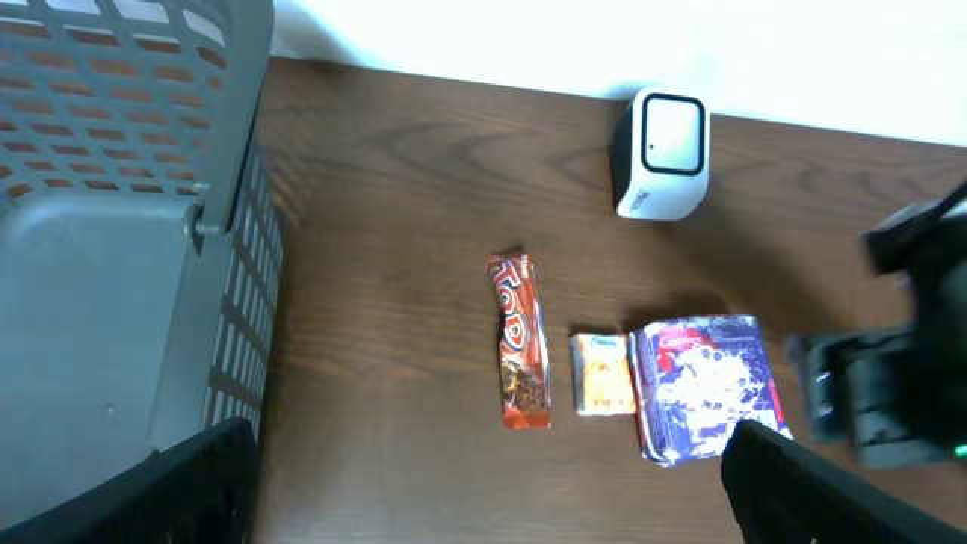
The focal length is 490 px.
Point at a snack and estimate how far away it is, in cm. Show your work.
Pixel: (525, 377)
Endpoints: (511, 255), (529, 426)
Size in the image = sqrt((529 - 511)^2 + (426 - 255)^2) = 172 px
Real size: about 16.3 cm
Depth = focal length * real size / size in the image = 490 * 16.3 / 172 = 46.4 cm
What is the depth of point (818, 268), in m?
0.580
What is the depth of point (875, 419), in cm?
25.3
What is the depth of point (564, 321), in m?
0.504
